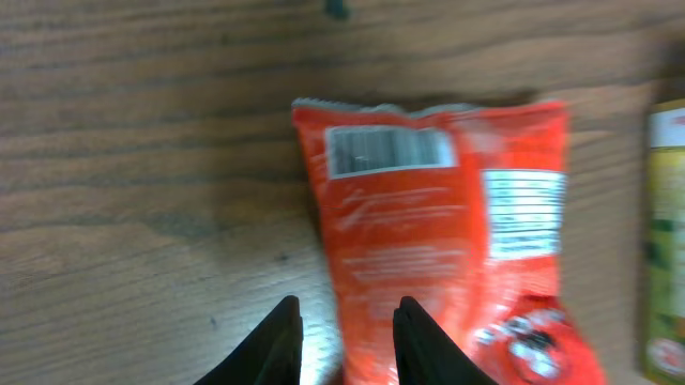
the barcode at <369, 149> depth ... 12.6 cm.
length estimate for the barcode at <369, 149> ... 4.5 cm.
